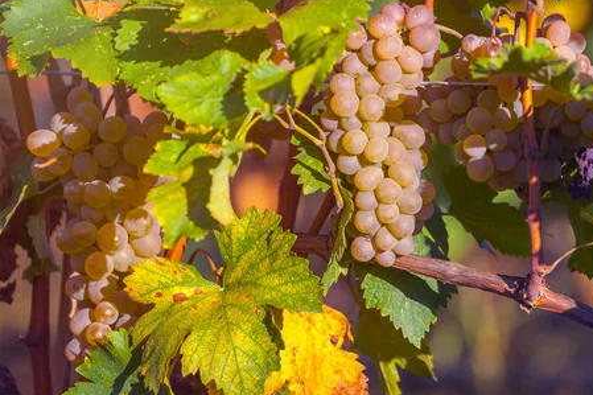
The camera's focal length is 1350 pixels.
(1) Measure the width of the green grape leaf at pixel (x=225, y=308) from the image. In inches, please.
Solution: The real-world width of the green grape leaf at pixel (x=225, y=308) is close to 4.8 in.
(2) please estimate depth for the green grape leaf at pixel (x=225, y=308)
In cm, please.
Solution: From the lens, the green grape leaf at pixel (x=225, y=308) is about 84.2 cm away.
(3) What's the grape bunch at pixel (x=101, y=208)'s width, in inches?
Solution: The width across the grape bunch at pixel (x=101, y=208) works out to 3.0 in.
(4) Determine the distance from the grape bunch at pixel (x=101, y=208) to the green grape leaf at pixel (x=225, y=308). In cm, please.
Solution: The Euclidean distance from the grape bunch at pixel (x=101, y=208) to the green grape leaf at pixel (x=225, y=308) measures 10.5 cm.
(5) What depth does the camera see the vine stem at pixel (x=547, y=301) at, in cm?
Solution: The camera is separated from the vine stem at pixel (x=547, y=301) by 79.5 cm.
